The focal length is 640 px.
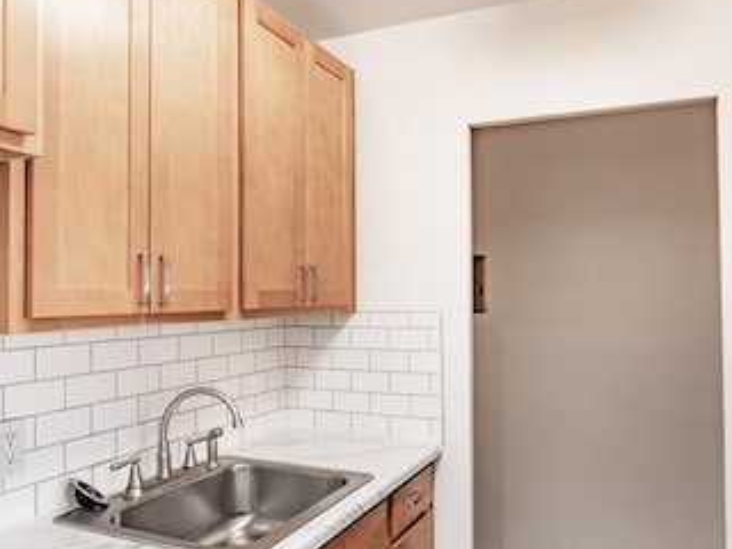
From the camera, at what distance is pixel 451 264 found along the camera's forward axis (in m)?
2.26

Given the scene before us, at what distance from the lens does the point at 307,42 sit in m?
2.12

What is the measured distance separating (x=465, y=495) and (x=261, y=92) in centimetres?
150

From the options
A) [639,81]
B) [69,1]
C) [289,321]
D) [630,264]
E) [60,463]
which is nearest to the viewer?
[69,1]

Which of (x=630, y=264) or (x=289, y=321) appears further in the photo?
(x=630, y=264)

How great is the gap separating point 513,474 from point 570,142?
5.77 feet

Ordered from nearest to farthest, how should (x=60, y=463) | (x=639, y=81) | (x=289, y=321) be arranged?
(x=60, y=463) → (x=639, y=81) → (x=289, y=321)

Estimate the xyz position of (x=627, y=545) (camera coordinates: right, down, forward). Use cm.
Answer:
(131, 135, 305)

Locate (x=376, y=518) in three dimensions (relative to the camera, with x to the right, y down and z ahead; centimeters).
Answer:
(3, 69, 176)

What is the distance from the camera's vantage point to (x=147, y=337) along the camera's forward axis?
191 centimetres

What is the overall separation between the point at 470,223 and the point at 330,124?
0.60 metres

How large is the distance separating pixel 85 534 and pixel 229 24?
134 centimetres

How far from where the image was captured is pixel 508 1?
222 centimetres

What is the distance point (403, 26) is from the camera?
7.86 ft

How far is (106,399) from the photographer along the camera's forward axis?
1747 mm

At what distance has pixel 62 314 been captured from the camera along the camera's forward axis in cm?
125

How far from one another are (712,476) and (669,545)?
0.40 m

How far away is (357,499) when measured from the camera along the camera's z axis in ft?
5.40

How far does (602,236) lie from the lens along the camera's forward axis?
3.17 meters

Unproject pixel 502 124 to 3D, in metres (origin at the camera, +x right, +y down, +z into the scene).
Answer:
(0.48, -0.52, 2.25)

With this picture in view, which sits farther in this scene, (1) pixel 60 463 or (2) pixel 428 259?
(2) pixel 428 259

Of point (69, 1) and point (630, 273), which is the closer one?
point (69, 1)

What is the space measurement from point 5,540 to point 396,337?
136 cm
